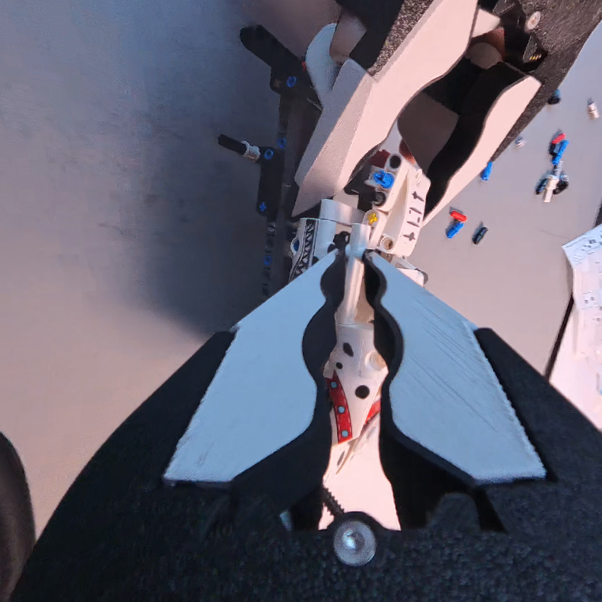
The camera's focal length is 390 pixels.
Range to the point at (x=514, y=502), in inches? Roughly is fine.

Around 2 inches.

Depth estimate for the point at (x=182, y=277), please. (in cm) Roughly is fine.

Roughly 22 centimeters from the viewpoint.

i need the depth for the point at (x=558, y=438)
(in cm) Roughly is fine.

About 6 centimeters.

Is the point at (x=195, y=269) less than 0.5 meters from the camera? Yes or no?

Yes

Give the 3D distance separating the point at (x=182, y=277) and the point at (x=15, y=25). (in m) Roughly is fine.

Best guess: 0.12 meters.

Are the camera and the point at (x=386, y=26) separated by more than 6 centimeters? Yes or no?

Yes

